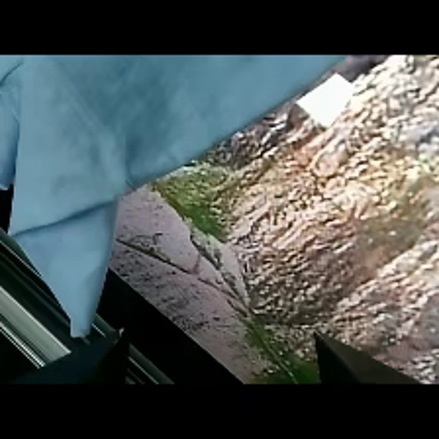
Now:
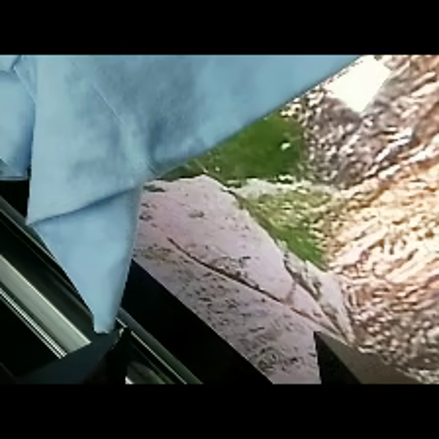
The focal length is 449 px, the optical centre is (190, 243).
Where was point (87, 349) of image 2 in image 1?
on the gripper
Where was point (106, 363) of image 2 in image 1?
on the gripper
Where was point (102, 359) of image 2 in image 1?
on the gripper
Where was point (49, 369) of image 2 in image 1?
on the gripper
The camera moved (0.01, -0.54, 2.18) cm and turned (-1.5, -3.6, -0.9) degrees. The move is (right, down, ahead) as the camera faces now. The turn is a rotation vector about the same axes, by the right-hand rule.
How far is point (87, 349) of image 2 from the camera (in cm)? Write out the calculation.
Same point in image 1: it moves with the camera, so can't triangulate
Depth ≈ 13.8 cm
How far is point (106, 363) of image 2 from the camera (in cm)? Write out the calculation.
Same point in image 1: it moves with the camera, so can't triangulate
Depth ≈ 14.0 cm
